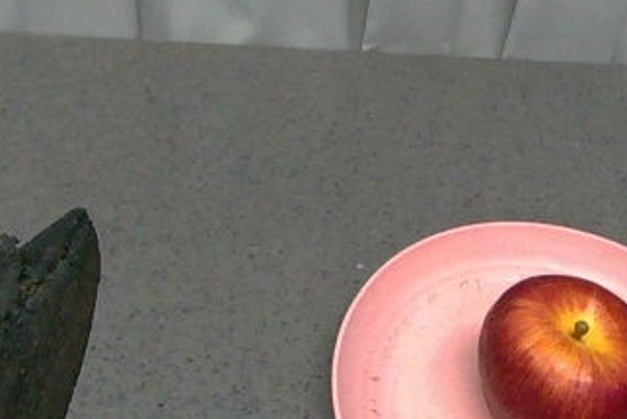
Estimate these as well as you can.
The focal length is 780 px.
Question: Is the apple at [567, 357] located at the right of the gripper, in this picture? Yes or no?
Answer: Yes.

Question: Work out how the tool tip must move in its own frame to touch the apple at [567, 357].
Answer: Right by 0.088 m, down by 0.199 m and forward by 0.156 m.

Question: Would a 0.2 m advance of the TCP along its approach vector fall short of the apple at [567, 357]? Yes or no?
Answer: No.

